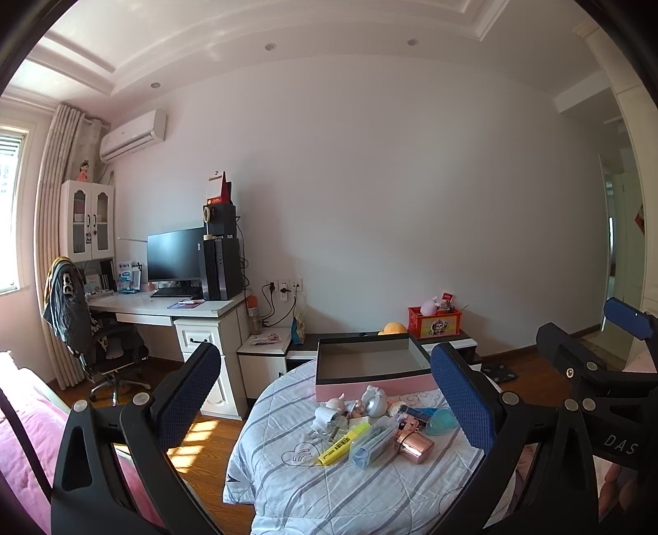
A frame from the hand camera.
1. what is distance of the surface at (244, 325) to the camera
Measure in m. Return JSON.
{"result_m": 1.55}
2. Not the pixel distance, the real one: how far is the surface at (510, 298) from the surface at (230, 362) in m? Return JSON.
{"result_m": 2.11}
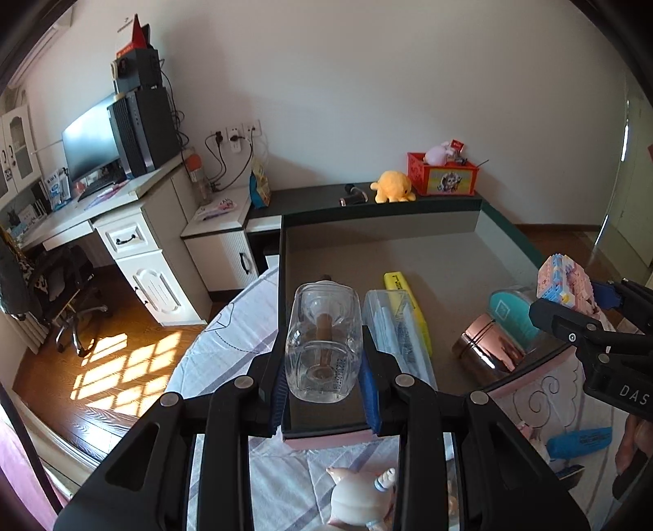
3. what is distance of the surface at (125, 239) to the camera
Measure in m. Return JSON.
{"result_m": 0.76}
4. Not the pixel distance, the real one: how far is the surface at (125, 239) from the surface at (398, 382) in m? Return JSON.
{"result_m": 1.06}
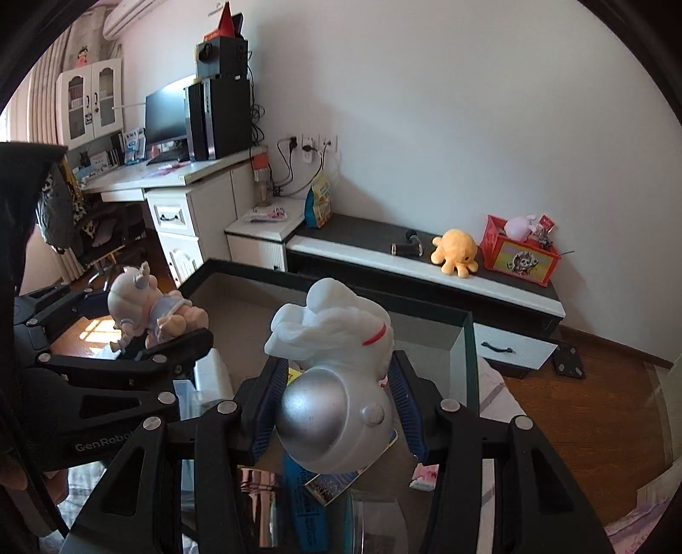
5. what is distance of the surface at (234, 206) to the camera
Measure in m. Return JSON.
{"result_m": 1.07}
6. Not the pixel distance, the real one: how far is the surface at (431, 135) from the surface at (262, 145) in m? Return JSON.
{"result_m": 0.80}
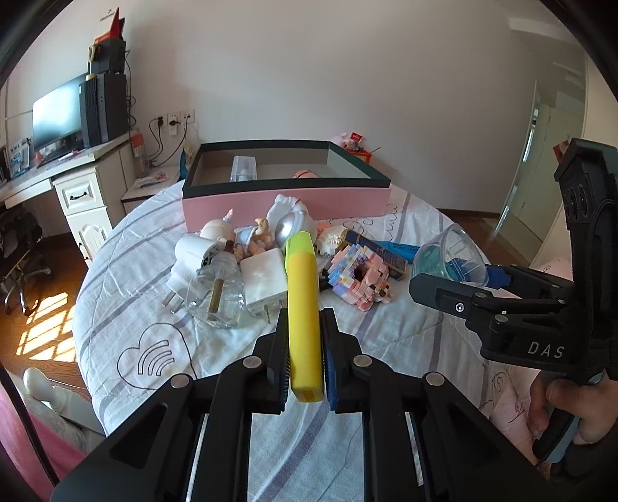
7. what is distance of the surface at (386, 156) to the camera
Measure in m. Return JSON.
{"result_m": 1.59}
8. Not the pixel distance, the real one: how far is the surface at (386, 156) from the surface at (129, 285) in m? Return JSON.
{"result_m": 1.78}
